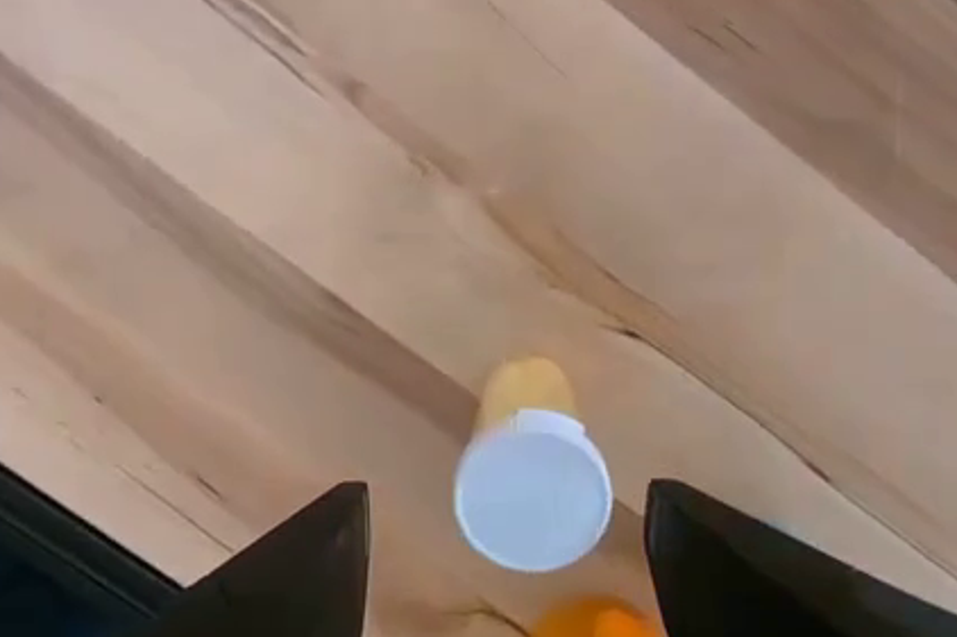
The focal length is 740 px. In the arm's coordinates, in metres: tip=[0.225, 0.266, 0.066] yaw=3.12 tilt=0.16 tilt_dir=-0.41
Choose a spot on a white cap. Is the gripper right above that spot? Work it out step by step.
White cap: pixel (536, 495)
Spot straight below the gripper: (525, 468)
Error right in the image ~ 0.002 m
Error up in the image ~ -0.005 m
Image right, in the arm's axes = (cos(yaw), sin(yaw)) = (cos(3.12), sin(3.12)) = (-1.000, 0.022)
Image up, in the arm's axes = (-sin(yaw), cos(yaw)) = (-0.022, -1.000)
Move = error right * image right + error up * image up = 0.002 * (-1.000, 0.022) + (-0.005) * (-0.022, -1.000) = (-0.002, 0.005) m
Target = tip + move = (0.225, 0.266) + (-0.002, 0.005) = (0.223, 0.271) m
Length of the move = sqrt((-0.002)**2 + 0.005**2) = 0.005 m
Lined up (within 0.02 m)? 0.005 < 0.02, so yes
